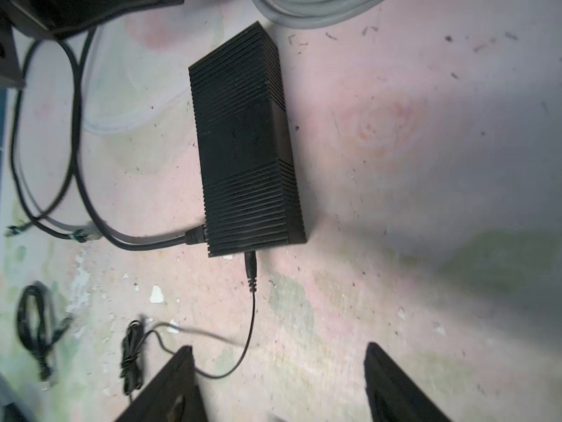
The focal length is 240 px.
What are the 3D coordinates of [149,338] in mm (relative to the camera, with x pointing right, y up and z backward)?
(-133, -122, -233)

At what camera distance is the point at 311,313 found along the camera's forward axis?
0.527ft

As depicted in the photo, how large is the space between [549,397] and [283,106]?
20.5 cm

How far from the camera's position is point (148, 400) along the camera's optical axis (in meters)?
0.06

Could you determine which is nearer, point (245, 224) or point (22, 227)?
point (245, 224)

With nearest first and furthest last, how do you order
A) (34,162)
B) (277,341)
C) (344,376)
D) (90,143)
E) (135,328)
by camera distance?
(344,376), (277,341), (135,328), (90,143), (34,162)

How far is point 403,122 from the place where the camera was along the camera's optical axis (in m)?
0.14

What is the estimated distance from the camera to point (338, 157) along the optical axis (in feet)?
0.52

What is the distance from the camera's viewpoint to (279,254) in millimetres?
174

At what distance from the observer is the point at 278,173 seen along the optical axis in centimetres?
14.8

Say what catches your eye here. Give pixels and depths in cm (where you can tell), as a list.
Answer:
- thicker black cable (137, 247)
- thin power lead (250, 266): 16.4 cm

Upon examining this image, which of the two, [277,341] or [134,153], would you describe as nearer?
[277,341]

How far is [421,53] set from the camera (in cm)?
14.2

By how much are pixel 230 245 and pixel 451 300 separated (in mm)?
131

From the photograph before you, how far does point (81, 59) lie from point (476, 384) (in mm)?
488

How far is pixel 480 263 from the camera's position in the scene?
0.12 metres

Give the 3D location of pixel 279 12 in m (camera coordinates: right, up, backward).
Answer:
(-0.001, 0.140, -0.186)
